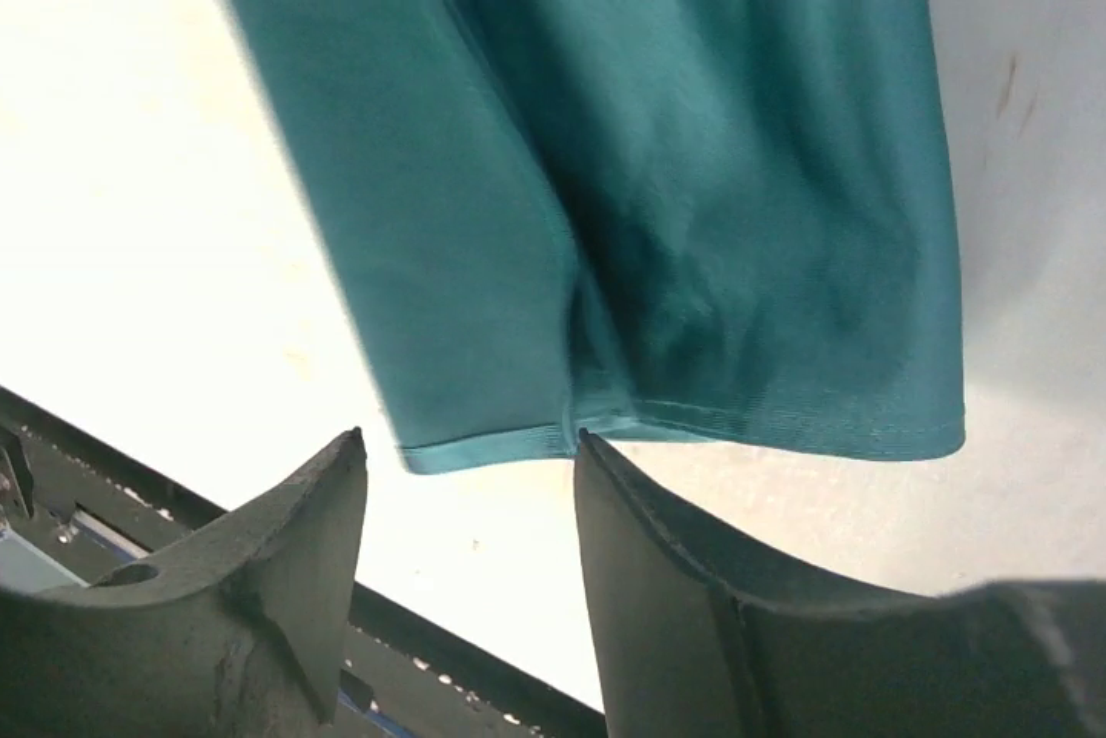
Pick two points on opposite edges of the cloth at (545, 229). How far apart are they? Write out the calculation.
Physical size: about 15.2 cm
Opposite edges: (323, 236), (954, 219)
Size in pixels = sqrt((954 - 323)^2 + (236 - 219)^2) = 631 px
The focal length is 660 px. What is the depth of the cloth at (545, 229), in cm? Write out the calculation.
Distance from the camera = focal length * physical size / size in pixels = 660 * 15.2 / 631 = 15.9 cm
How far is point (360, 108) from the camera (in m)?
0.175
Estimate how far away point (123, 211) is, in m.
0.267
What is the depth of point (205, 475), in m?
0.325
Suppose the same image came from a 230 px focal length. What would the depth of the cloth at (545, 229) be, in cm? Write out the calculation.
Distance from the camera = focal length * physical size / size in pixels = 230 * 15.2 / 631 = 5.5 cm
